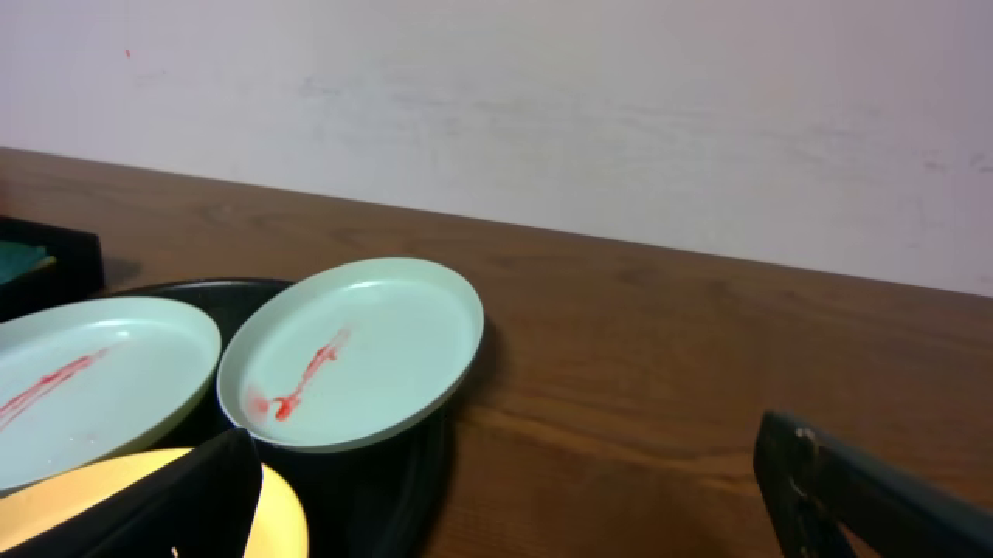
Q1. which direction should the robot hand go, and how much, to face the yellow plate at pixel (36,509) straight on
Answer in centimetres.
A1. In the wrist camera view, aligning the jaws with the yellow plate takes a move of 22.8 cm left and 13.8 cm down.

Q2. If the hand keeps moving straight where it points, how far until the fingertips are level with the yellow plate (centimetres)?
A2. The fingertips would draw even with the yellow plate after a forward move of 10.5 cm.

